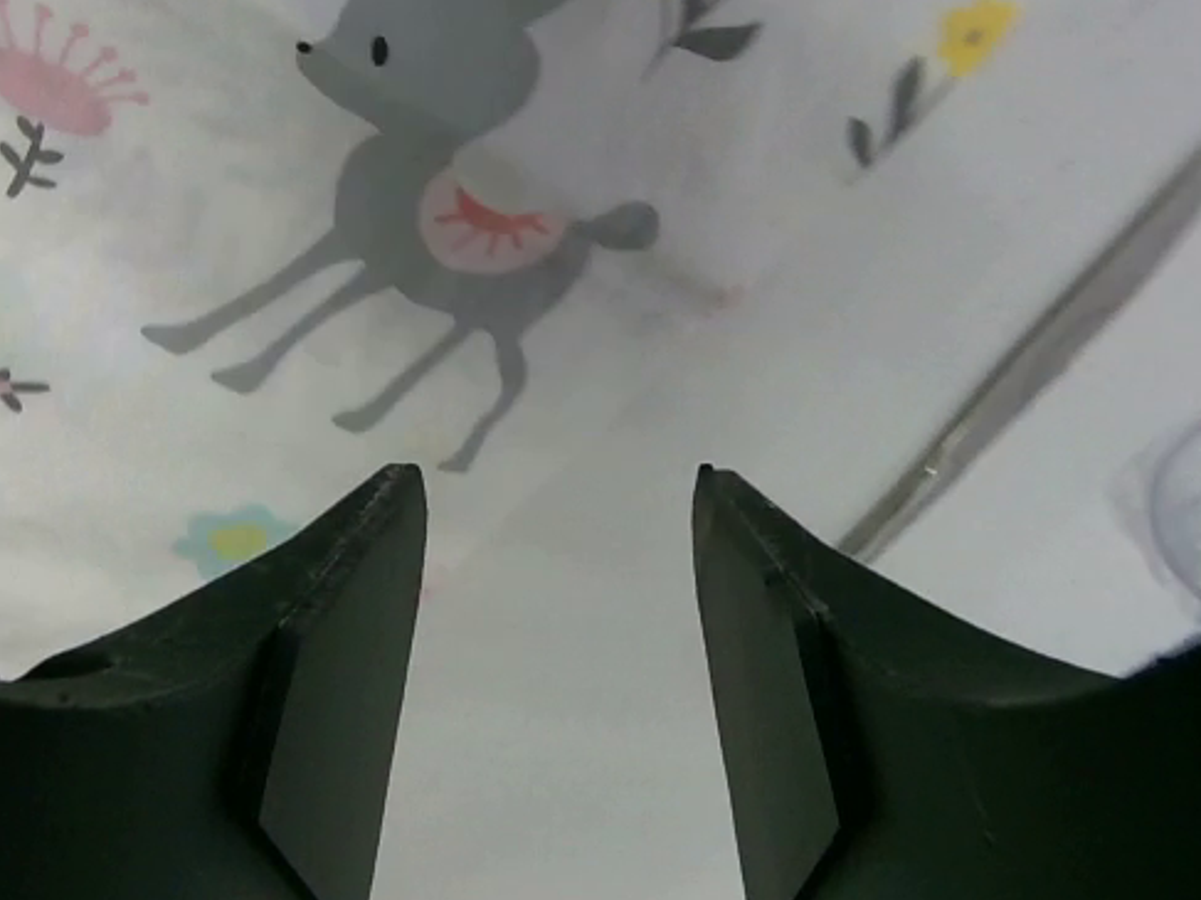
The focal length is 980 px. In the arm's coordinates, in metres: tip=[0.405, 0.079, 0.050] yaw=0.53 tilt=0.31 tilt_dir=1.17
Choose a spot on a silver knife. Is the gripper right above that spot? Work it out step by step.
Silver knife: at (1130, 260)
Going straight down, the gripper lands at: (497, 320)
Gap right in the image ≈ 0.142 m
Gap up in the image ≈ -0.010 m, after correcting for the viewing angle (in raw pixels, the point is above the landing spot)
Image right, in the arm's axes = (cos(yaw), sin(yaw)) = (cos(0.53), sin(0.53)) = (0.863, 0.506)
Image up, in the arm's axes = (-sin(yaw), cos(yaw)) = (-0.506, 0.863)
Move = gap right × image right + gap up × image up = 0.142 × (0.863, 0.506) + (-0.010) × (-0.506, 0.863) = (0.128, 0.063) m
New position = tip + move = (0.405, 0.079) + (0.128, 0.063) = (0.533, 0.142) m
Length of the move = √(0.128² + 0.063²) = 0.143 m
Lined up (within 0.02 m)? 0.143 ≥ 0.02, so no
